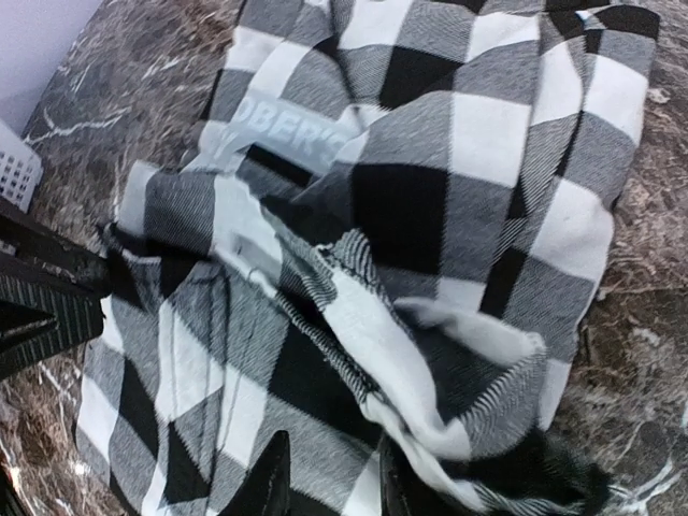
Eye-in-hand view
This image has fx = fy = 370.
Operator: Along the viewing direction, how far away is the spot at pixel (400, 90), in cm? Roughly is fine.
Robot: about 17 cm
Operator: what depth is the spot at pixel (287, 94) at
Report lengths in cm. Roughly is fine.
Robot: about 18 cm
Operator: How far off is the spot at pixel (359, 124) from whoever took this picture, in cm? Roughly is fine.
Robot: about 17 cm
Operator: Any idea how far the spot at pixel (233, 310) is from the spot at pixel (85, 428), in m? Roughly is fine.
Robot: about 0.15 m
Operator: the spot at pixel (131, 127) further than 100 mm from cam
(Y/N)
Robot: Y
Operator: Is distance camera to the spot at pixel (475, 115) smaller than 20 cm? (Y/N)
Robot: Y
